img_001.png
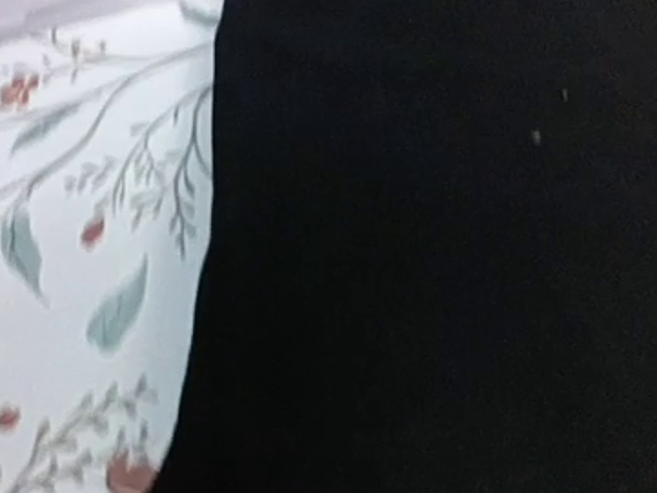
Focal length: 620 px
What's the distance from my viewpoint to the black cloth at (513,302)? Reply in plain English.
In camera coordinates, the black cloth at (513,302) has a depth of 0.186m.

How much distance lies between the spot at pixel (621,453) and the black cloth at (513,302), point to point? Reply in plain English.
The vector from the spot at pixel (621,453) to the black cloth at (513,302) has a length of 0.059m.

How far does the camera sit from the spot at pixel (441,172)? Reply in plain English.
The spot at pixel (441,172) sits 0.203m from the camera.

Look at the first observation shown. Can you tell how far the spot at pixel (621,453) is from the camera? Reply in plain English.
From the lens, the spot at pixel (621,453) is about 0.169m away.

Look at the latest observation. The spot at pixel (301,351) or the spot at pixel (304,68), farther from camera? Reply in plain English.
From the camera's viewpoint, the farther of the spot at pixel (301,351) and the spot at pixel (304,68) is the spot at pixel (304,68).

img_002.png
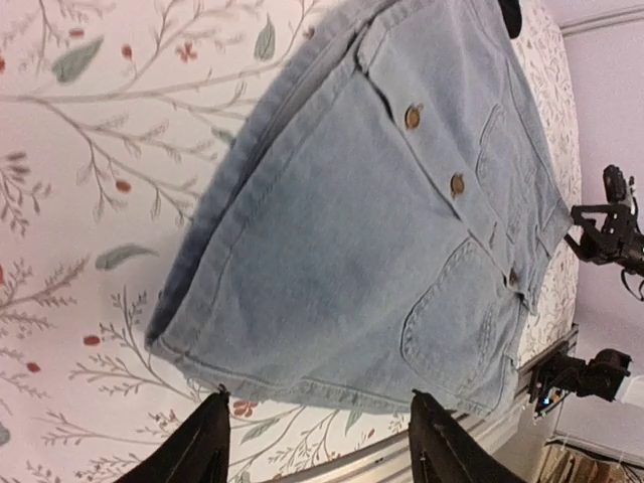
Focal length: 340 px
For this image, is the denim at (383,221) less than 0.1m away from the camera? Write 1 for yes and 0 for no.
0

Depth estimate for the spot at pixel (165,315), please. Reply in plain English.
In this image, the depth of the spot at pixel (165,315) is roughly 0.159m.

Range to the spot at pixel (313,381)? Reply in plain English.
In camera coordinates, the spot at pixel (313,381) has a depth of 0.203m.

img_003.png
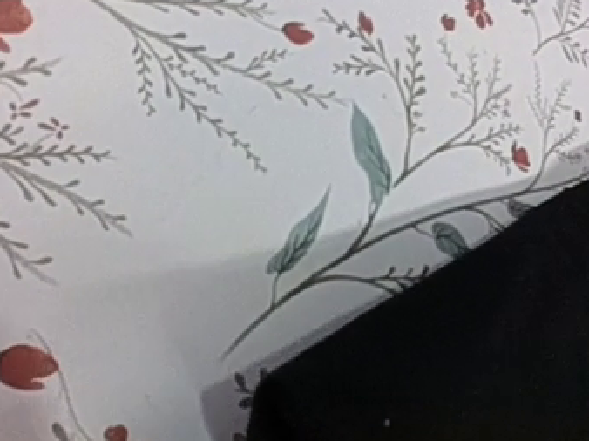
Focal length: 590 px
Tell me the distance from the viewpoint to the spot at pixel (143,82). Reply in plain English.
The camera is separated from the spot at pixel (143,82) by 0.132m.

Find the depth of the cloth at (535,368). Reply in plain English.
The estimated depth of the cloth at (535,368) from the camera is 0.155m.

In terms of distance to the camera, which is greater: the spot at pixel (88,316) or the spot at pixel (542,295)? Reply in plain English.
Looking at the spot at pixel (88,316) and the spot at pixel (542,295), the one further back is the spot at pixel (542,295).

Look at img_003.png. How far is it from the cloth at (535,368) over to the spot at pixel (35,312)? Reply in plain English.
The spot at pixel (35,312) lies at a distance from the cloth at (535,368) of about 0.130m.

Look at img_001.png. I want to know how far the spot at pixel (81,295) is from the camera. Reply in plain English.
The camera sees the spot at pixel (81,295) at a depth of 0.178m.

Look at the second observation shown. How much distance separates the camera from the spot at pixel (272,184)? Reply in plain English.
From the lens, the spot at pixel (272,184) is about 0.181m away.

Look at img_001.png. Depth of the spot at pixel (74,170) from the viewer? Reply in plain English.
The camera depth at the spot at pixel (74,170) is 0.195m.

